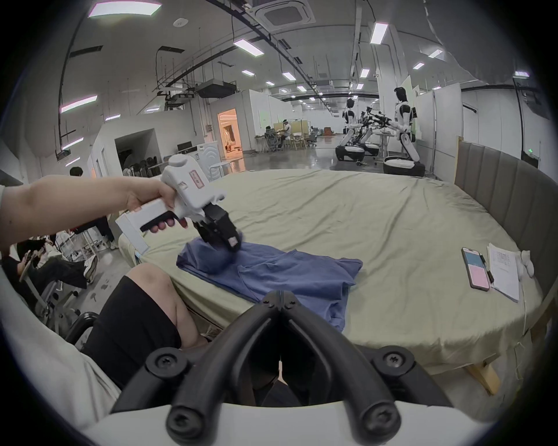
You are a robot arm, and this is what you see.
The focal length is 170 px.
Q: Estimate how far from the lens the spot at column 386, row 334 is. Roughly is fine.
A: ~0.20 meters
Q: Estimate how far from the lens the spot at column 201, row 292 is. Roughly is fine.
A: ~0.34 meters
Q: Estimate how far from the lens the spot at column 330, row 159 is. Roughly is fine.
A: ~4.14 meters
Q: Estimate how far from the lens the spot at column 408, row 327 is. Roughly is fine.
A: ~0.20 meters
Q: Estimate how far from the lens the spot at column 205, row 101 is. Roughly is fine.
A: ~6.19 meters
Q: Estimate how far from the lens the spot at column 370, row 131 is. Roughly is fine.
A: ~3.96 meters
